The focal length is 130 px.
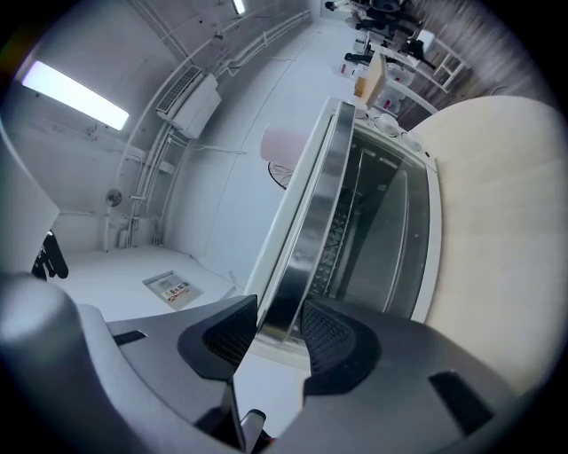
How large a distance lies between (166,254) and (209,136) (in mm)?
2015

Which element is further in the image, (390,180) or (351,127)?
(390,180)

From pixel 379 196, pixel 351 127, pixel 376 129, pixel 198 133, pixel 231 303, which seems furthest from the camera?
pixel 198 133

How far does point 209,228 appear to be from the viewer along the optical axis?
1.80m

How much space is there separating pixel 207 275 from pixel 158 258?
2.534 ft

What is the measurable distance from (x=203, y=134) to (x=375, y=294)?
9.144ft

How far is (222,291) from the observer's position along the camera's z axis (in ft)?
4.83

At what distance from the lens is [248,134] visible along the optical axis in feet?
5.63

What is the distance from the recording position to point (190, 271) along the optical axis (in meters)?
1.56

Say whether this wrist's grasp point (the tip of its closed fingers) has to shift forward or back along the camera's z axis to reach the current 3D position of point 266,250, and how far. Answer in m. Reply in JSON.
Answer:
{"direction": "forward", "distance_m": 0.030}

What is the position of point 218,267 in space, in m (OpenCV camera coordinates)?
(-0.902, 0.525, 1.787)

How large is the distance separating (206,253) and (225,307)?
206.1 cm

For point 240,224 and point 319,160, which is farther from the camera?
point 240,224

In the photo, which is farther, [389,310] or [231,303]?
[389,310]

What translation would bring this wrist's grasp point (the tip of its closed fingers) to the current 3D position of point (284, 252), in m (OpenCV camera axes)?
(0.010, -0.030, 0.033)

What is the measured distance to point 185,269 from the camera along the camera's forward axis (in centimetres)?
156.3

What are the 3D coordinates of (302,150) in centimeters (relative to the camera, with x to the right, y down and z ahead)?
(3.9, -15.1, 22.6)

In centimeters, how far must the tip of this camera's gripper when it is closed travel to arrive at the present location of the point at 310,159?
16.2

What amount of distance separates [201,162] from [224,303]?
2.40m

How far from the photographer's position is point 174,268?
146.9cm

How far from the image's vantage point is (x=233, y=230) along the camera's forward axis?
175.5cm

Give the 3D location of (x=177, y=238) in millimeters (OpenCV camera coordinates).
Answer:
(-1695, 117, 1872)

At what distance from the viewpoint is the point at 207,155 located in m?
1.79

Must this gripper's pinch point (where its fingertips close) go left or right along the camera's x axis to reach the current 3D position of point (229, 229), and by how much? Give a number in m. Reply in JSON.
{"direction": "left", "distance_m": 0.707}

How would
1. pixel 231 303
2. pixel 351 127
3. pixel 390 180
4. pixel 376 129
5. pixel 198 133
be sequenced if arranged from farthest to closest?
pixel 198 133 → pixel 390 180 → pixel 376 129 → pixel 351 127 → pixel 231 303

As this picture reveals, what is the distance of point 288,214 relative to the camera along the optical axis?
0.14 meters

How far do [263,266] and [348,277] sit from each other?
268 mm
